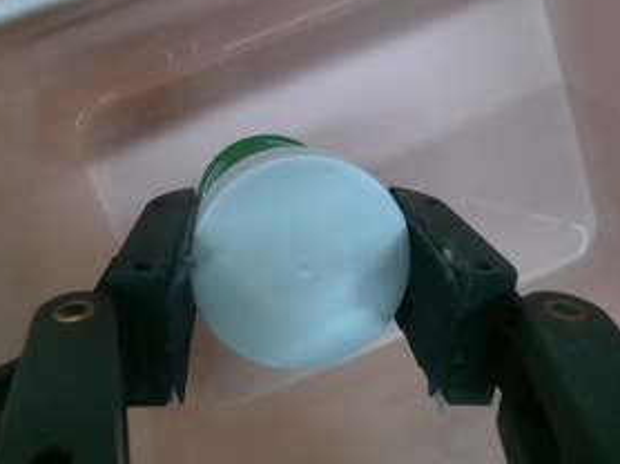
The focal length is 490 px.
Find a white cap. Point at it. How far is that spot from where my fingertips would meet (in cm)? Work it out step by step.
Where the fingertips would meet: pixel (286, 228), depth ≈ 11.4 cm
White cap: pixel (299, 239), depth ≈ 8.5 cm
Forward = object depth − fingertip depth = 8.5 − 11.4 = -2.9 cm
Right of the fingertips ≈ 0.0 cm
Down from the fingertips ≈ 0.0 cm
Total distance = √(forward² + right² + down²) = √((-2.9)² + 0.0² + 0.0²) = 2.9 cm
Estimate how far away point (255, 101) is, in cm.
19.7
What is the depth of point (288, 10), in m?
0.191
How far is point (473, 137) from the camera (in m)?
0.211
